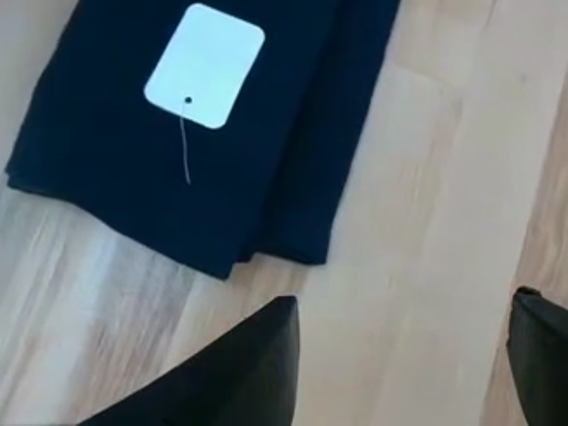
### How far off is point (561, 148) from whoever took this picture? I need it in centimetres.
~24.8 centimetres.

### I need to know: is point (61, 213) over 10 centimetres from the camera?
Yes.

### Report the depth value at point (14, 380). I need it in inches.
~9.0 inches.

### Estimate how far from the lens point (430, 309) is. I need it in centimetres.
~23.5 centimetres.

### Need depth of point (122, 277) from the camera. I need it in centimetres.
~23.6 centimetres.

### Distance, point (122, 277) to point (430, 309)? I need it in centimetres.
~12.9 centimetres.

